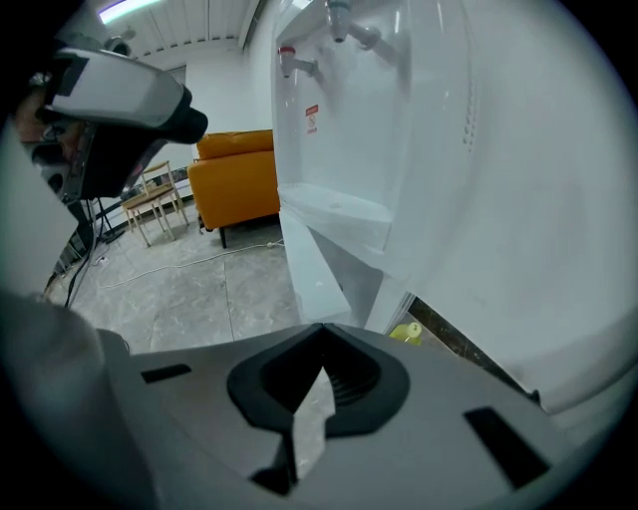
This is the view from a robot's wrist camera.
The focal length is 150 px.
1. Between pixel column 464, row 233 and pixel column 389, row 128, what's closest to the camera?
Pixel column 389, row 128
2. Please report how much more distance separates the camera from pixel column 206, row 174 than from pixel column 393, row 134. No need to be exact.
51 cm
3. Is pixel column 195, row 259 more remote from the camera than pixel column 282, row 151? Yes or no?
Yes
4. Pixel column 359, row 152 is how far from the camera? No need to be exact.
16 cm
